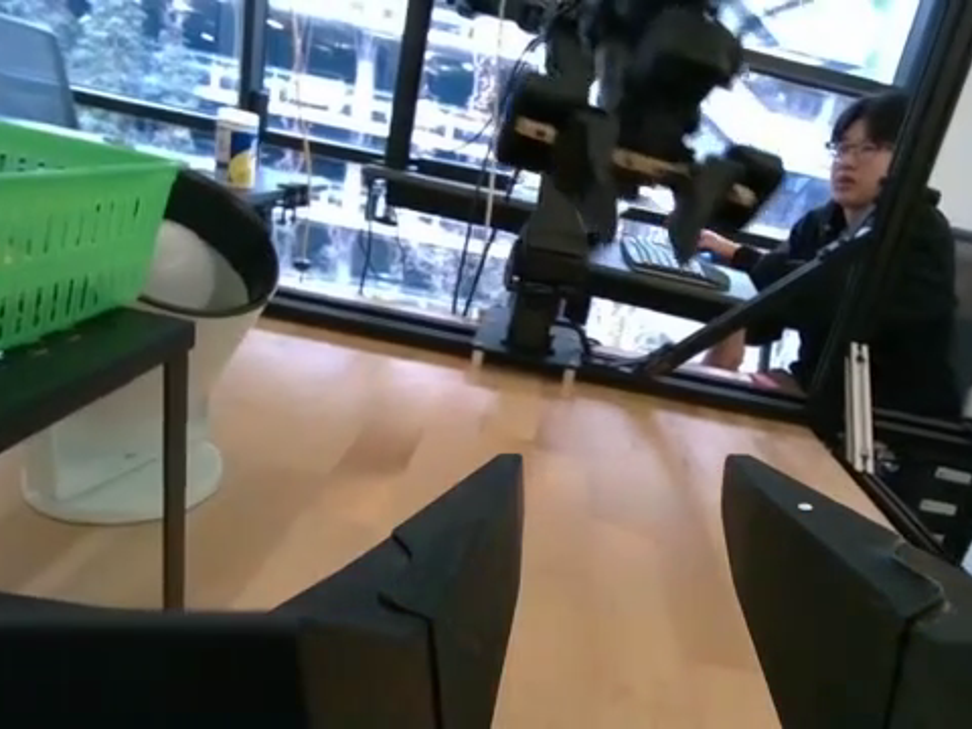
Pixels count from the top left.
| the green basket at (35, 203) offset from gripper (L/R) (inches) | 6.5 to the left |
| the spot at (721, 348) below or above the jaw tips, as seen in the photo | above |
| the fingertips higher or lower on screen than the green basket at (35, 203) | lower |
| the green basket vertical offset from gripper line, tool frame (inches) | 1.4 up |
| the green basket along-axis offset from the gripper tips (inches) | 3.8 |
